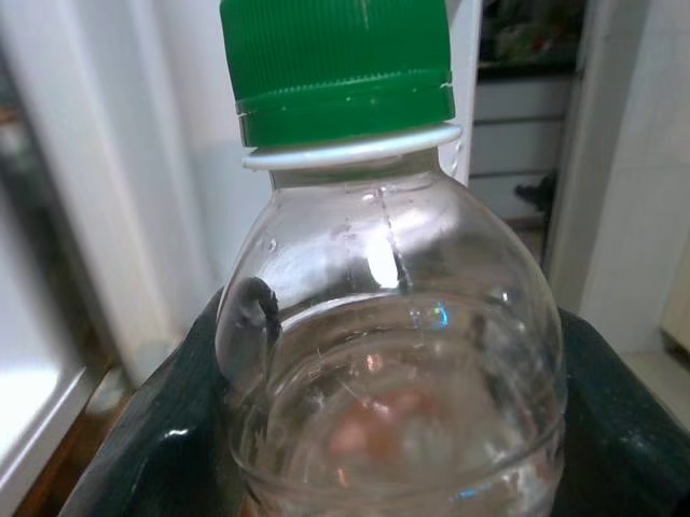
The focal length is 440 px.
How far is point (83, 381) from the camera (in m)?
0.311
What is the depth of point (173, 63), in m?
0.281
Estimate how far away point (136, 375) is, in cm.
30.3
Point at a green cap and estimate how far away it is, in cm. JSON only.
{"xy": [325, 70], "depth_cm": 5.7}
